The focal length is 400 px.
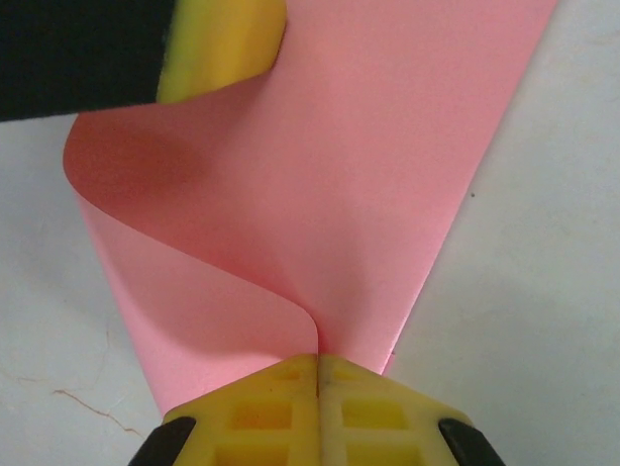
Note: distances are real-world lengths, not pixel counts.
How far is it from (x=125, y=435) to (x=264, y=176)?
0.338 feet

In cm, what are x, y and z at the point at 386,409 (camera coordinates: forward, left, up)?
(7.2, -1.4, -3.2)

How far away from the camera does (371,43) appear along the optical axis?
0.279 ft

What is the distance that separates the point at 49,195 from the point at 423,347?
0.414ft

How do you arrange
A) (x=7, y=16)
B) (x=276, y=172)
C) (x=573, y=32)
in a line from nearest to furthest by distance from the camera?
(x=7, y=16) → (x=573, y=32) → (x=276, y=172)

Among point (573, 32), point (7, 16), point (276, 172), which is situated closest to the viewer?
point (7, 16)

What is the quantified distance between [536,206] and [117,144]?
0.110 meters

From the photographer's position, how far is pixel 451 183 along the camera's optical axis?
8.3 cm

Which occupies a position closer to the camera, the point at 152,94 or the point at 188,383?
the point at 152,94

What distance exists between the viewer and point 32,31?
1.96 inches

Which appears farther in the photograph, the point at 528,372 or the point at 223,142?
the point at 223,142

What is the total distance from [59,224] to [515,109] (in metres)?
0.137

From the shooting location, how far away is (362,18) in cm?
8.5

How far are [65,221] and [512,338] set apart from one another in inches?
5.31

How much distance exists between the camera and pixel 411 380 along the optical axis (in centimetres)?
9.2

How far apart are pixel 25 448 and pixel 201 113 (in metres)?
0.155

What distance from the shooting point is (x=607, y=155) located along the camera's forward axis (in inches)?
2.82

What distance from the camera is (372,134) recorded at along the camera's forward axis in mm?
88

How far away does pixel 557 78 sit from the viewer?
0.240 feet

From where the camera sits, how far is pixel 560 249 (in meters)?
0.077

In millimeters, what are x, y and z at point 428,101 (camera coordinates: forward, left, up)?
(82, -25, 27)

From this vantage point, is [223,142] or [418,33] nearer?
[418,33]

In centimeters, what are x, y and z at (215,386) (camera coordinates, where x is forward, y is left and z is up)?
(11.4, 2.7, -4.4)
